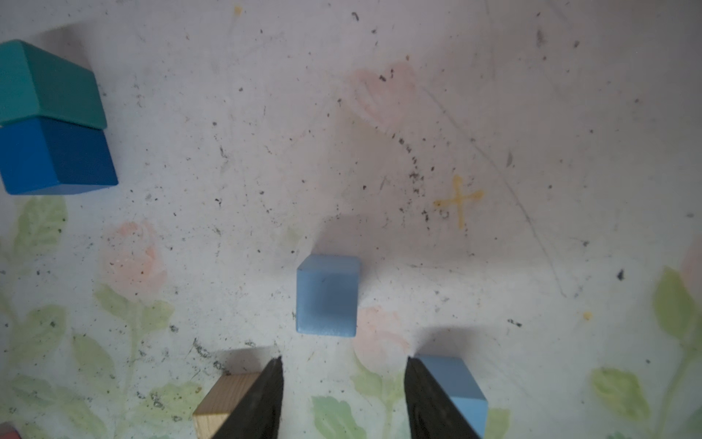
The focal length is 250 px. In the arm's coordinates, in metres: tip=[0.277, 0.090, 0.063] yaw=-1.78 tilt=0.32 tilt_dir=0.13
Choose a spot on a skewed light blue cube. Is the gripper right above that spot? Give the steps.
Skewed light blue cube: pixel (327, 275)
Going straight down, the gripper lands at: (347, 333)
Error right in the image ≈ -0.009 m
Error up in the image ≈ 0.028 m
Image right, in the arm's axes = (cos(yaw), sin(yaw)) = (cos(-1.78), sin(-1.78)) = (-0.208, -0.978)
Image up, in the arm's axes = (-sin(yaw), cos(yaw)) = (0.978, -0.208)
Move = error right * image right + error up * image up = -0.009 * (-0.208, -0.978) + 0.028 * (0.978, -0.208) = (0.029, 0.003) m
New position = tip + move = (0.277, 0.090) + (0.029, 0.003) = (0.306, 0.093) m
Distance to move = sqrt(0.029^2 + 0.003^2) = 0.029 m
Lined up (within 0.02 m)? 0.029 >= 0.02, so no
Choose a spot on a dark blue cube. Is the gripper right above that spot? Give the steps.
Dark blue cube: pixel (55, 154)
Going straight down, the gripper lands at: (347, 333)
Error right in the image ≈ -0.140 m
Error up in the image ≈ 0.081 m
Image right, in the arm's axes = (cos(yaw), sin(yaw)) = (cos(-1.78), sin(-1.78)) = (-0.208, -0.978)
Image up, in the arm's axes = (-sin(yaw), cos(yaw)) = (0.978, -0.208)
Move = error right * image right + error up * image up = -0.140 * (-0.208, -0.978) + 0.081 * (0.978, -0.208) = (0.108, 0.120) m
New position = tip + move = (0.277, 0.090) + (0.108, 0.120) = (0.385, 0.210) m
Distance to move = sqrt(0.108^2 + 0.120^2) = 0.161 m
Lined up (within 0.02 m)? 0.161 >= 0.02, so no
